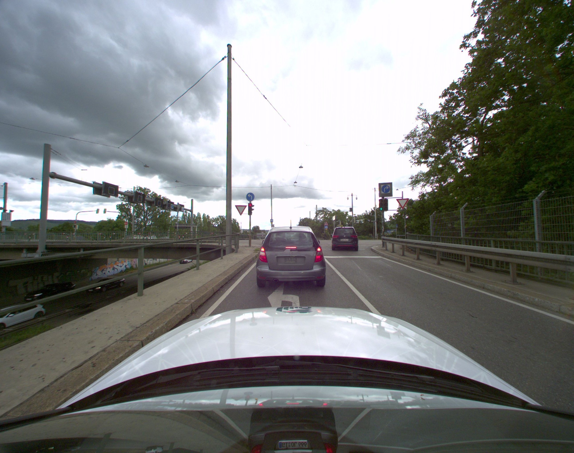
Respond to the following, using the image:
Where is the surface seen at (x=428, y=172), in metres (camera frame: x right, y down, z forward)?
(11.13, -4.22, 17.43)

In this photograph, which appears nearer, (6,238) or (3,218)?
(6,238)

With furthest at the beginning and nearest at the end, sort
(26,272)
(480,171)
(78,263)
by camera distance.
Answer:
(78,263) → (26,272) → (480,171)

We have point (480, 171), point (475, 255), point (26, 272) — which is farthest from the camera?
point (26, 272)

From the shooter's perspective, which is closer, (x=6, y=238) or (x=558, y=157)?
(x=558, y=157)

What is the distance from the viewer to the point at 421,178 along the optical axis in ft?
64.7

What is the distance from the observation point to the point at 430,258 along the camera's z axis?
953cm

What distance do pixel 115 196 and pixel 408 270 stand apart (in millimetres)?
27918

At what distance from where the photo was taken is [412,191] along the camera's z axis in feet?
64.9

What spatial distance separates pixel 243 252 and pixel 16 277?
34.5 metres

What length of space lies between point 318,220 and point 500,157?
64.9 meters

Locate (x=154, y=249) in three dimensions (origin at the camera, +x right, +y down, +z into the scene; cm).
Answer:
(-1149, 205, 1807)

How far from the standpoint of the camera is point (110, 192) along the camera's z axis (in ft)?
73.0

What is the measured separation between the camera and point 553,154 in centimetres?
770

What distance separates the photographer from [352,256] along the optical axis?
438 inches

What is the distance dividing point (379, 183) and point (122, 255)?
850 inches

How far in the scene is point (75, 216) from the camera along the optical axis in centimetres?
4417

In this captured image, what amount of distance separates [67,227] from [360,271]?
2659 inches

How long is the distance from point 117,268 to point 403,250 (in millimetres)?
51302

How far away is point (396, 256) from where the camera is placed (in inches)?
405

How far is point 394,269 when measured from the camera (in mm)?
7682

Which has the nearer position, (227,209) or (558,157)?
(558,157)

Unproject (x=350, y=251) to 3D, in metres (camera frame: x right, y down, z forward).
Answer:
(3.75, 1.66, 13.54)
